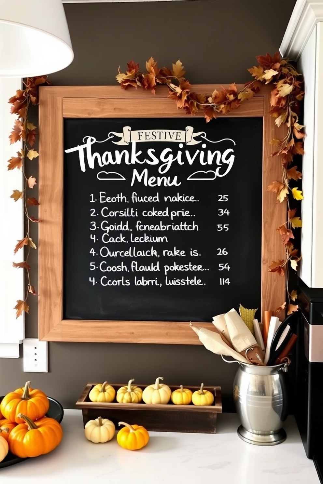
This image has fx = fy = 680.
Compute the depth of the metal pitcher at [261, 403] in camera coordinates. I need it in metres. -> 1.62
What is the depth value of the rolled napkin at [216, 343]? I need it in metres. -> 1.64
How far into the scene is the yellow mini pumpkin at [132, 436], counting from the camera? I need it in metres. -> 1.59
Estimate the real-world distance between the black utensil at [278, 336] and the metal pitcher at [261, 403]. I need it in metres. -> 0.16
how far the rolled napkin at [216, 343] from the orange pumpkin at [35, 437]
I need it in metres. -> 0.47
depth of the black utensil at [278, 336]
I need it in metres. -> 1.64
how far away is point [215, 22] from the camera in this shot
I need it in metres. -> 1.78
